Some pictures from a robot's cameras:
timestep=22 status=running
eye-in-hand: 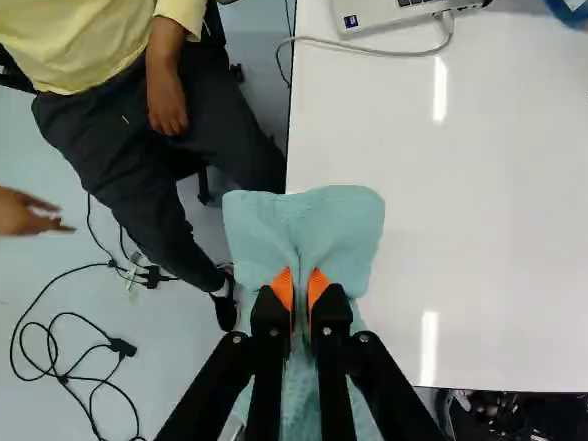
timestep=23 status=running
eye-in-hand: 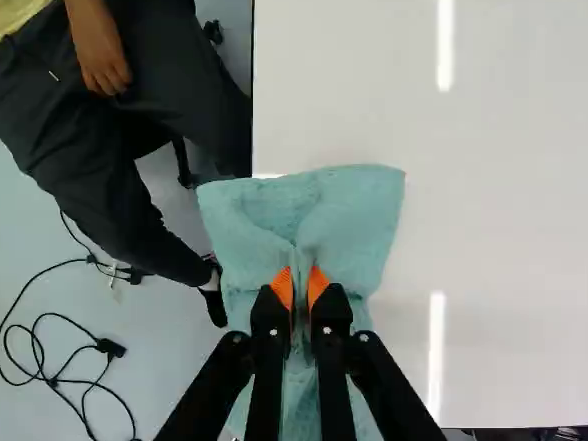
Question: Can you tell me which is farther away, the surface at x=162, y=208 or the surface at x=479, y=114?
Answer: The surface at x=162, y=208.

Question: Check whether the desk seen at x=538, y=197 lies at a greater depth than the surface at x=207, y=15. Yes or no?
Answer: No.

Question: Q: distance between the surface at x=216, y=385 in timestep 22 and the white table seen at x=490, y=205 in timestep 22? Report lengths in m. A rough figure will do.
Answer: 0.39 meters.

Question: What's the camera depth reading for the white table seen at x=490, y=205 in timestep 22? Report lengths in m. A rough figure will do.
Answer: 0.32 meters.

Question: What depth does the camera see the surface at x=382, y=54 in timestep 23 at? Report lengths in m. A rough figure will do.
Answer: 0.22 meters.

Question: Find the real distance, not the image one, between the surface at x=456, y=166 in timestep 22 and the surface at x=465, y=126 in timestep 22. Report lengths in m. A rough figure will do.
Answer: 0.06 meters.

